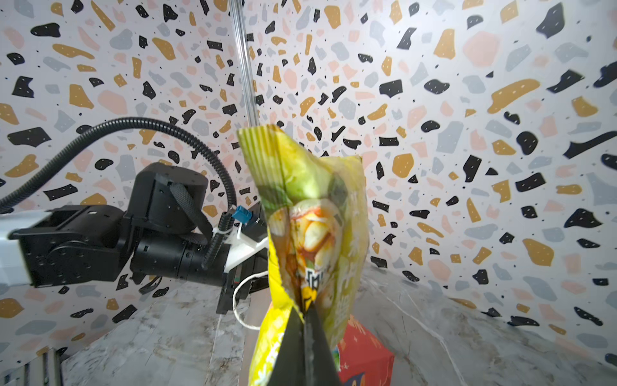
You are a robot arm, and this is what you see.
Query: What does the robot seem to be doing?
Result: It seems to be picking up or moving a packet with its gripper.
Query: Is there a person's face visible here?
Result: No, there is no person's face in view.
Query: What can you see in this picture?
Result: A shiny yellow packet is held up in front of the camera, with a black robotic arm to the left, a red item behind it, and a terrazzo-patterned backdrop over a marble-look surface.
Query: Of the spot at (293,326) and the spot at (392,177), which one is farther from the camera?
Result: The spot at (392,177).
